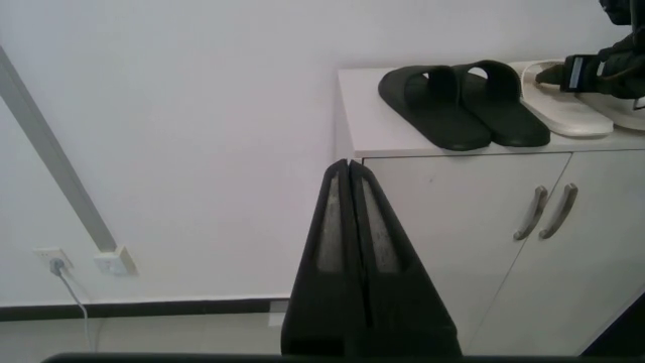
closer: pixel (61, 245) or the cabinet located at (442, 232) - the cabinet located at (442, 232)
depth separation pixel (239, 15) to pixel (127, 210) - 177 millimeters
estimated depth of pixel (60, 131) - 515 millimeters
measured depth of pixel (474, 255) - 390 millimeters
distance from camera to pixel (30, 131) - 499 millimeters
